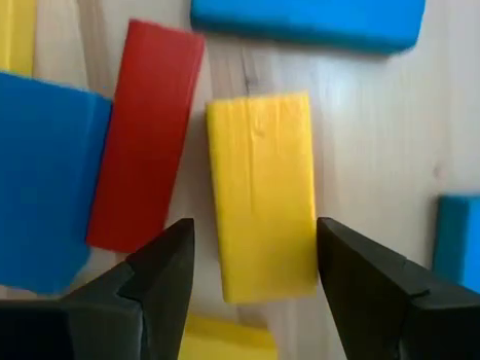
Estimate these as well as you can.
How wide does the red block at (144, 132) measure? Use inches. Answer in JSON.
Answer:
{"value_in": 0.9}
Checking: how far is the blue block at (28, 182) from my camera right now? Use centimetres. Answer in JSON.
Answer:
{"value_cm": 9.3}
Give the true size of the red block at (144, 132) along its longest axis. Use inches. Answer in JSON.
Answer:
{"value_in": 2.9}
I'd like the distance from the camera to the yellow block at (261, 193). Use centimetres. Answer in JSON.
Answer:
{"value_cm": 9.6}
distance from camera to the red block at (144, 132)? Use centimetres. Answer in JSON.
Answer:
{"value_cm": 10.6}
